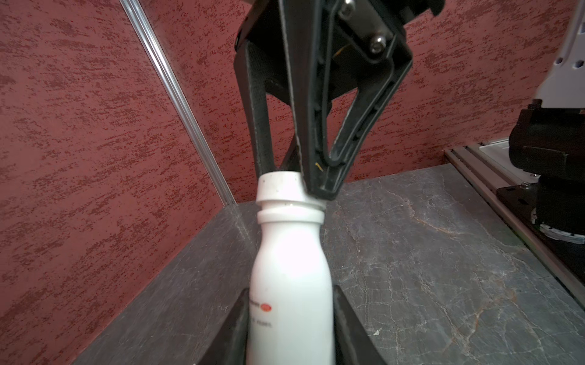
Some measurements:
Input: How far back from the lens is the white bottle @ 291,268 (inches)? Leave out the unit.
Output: 2.9
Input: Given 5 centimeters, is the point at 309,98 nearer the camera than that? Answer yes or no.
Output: no
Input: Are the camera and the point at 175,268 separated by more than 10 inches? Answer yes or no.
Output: yes
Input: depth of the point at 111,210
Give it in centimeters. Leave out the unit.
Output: 48.2
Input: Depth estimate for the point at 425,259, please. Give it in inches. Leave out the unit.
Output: 11.7
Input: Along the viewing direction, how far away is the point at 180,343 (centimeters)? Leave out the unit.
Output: 32.3
